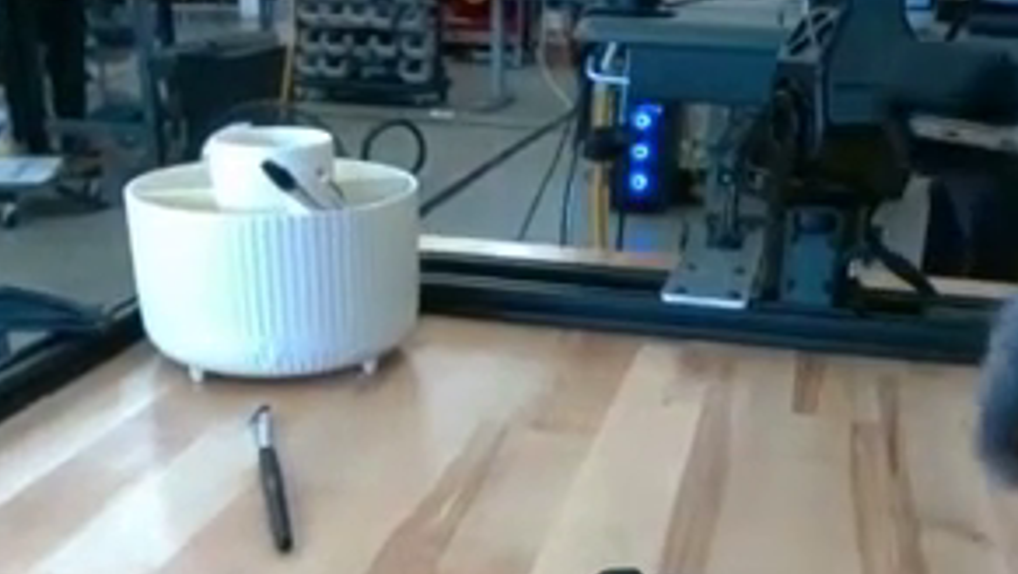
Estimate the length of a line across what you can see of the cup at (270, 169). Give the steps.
Physical span ~ 6.2 cm
Edges: (208, 169), (334, 169)
Span in the image = 334 - 208 = 126 px
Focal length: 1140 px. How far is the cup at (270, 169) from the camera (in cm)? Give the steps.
Distance from the camera = focal length * physical span / span in the image = 1140 * 6.2 / 126 = 56.1 cm
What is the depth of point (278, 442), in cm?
51.2
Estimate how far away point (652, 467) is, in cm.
49.9
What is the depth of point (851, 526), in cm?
45.6
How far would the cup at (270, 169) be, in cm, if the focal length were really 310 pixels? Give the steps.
Distance from the camera = focal length * physical span / span in the image = 310 * 6.2 / 126 = 15.3 cm
